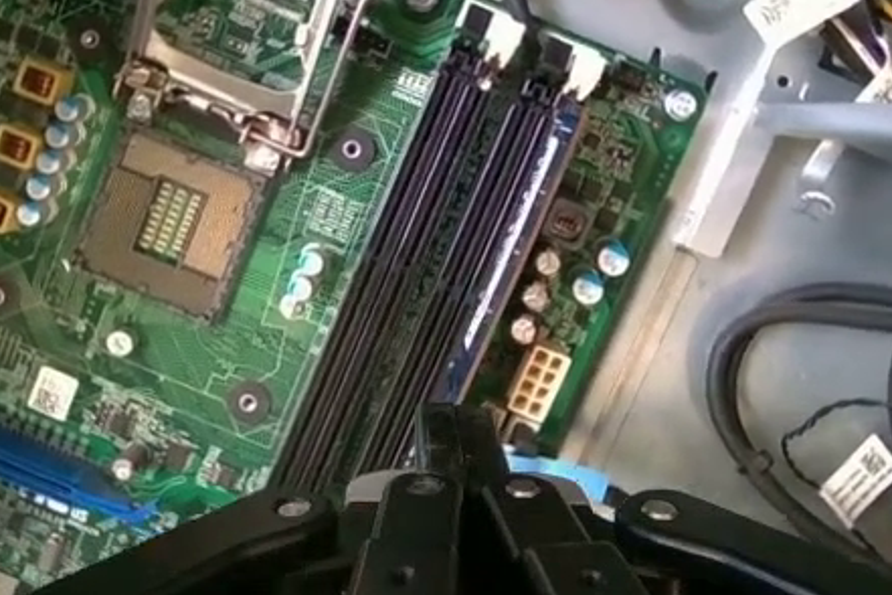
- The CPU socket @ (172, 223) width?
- 0.041 m
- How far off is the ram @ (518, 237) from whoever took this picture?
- 0.184 m
